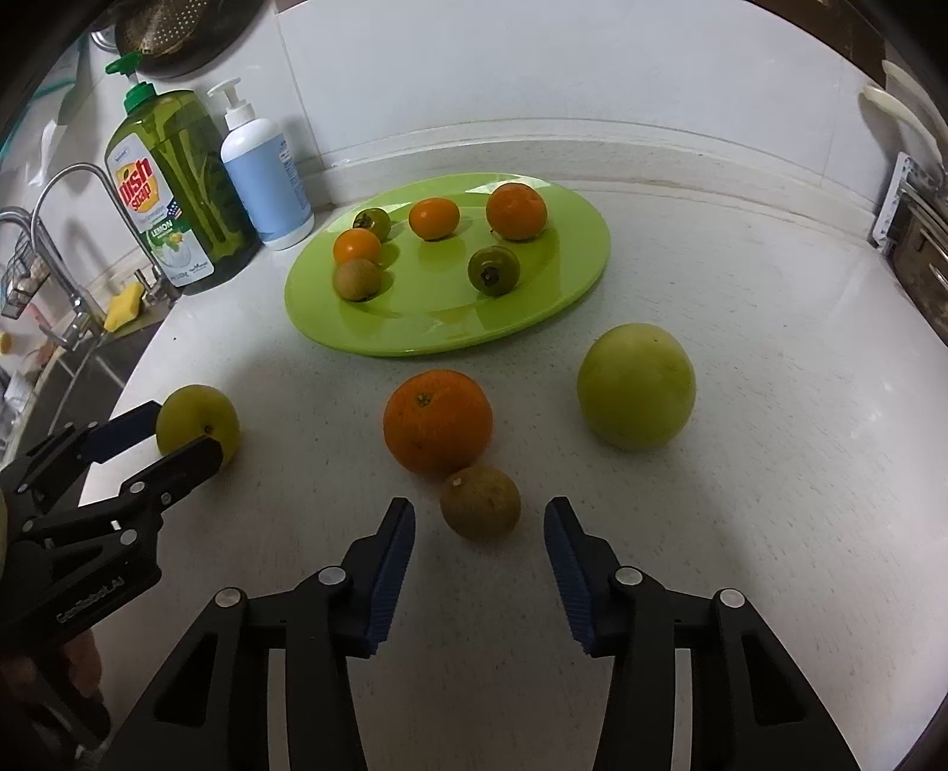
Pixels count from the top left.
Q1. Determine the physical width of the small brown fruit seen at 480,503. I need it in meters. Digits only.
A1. 0.027

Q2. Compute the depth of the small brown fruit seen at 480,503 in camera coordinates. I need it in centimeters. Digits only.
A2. 11.7

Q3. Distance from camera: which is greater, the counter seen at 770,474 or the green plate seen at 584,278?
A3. green plate

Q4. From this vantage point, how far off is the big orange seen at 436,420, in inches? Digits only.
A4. 4.9

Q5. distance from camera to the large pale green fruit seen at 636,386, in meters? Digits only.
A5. 0.118

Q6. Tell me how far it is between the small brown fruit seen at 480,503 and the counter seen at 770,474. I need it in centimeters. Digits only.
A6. 13.3

